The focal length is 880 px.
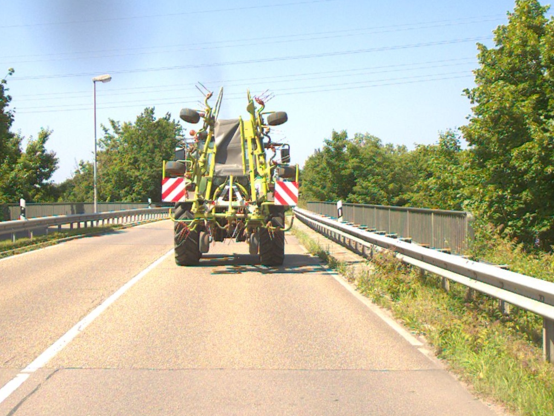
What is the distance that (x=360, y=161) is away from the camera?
61.1 meters

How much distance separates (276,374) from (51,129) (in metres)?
47.6

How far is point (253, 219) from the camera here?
16403mm

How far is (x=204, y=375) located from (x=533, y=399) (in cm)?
255

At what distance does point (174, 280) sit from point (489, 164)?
7.43 m

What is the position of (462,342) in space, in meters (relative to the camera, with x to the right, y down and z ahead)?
(1.70, 1.17, 8.19)

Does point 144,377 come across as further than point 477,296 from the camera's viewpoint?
No

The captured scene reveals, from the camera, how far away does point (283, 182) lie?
1593cm

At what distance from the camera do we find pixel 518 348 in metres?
7.94

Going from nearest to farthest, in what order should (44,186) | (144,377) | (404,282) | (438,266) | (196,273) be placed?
(144,377) → (438,266) → (404,282) → (196,273) → (44,186)

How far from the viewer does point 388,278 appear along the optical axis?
1226cm

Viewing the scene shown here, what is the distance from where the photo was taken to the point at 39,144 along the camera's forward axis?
51.7 m

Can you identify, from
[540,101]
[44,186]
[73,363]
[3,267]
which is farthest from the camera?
[44,186]

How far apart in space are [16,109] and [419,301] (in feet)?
80.7

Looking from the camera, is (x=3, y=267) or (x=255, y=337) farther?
(x=3, y=267)

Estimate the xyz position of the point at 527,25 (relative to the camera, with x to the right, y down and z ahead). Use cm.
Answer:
(521, -360, 1845)

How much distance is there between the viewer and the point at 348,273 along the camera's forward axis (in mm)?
15656

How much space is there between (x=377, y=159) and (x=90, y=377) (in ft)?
177

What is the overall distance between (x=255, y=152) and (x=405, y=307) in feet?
21.7

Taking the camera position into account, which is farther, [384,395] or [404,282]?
[404,282]

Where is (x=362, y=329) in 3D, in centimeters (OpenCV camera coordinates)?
(93, 126, 968)

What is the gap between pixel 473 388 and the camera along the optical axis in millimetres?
6877

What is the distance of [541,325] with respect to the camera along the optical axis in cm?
894
